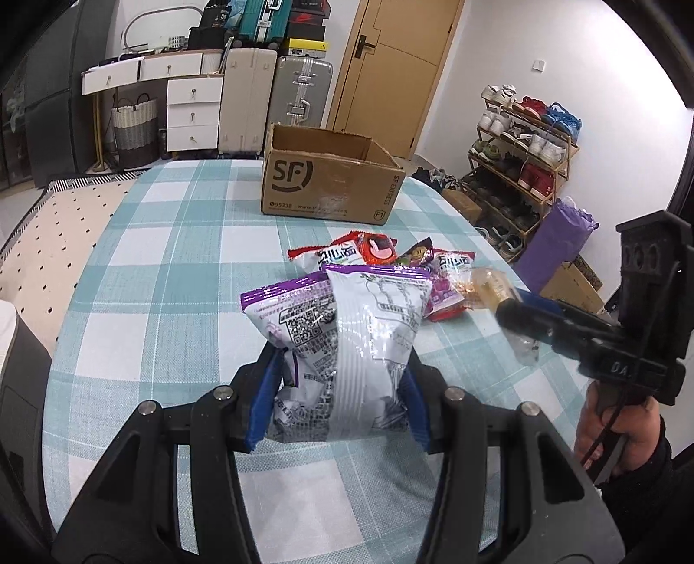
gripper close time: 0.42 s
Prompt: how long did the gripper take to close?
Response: 0.42 s

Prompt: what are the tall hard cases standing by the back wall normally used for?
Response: they're suitcases, used for carrying clothes and belongings when travelling.

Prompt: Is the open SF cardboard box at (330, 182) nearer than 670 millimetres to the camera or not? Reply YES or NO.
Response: YES

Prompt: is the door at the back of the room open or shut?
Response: the door is shut.

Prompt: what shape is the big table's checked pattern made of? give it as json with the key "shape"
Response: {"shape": "square"}

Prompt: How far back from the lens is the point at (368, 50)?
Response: 1942 millimetres

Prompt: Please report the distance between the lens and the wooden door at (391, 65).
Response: 2135 millimetres

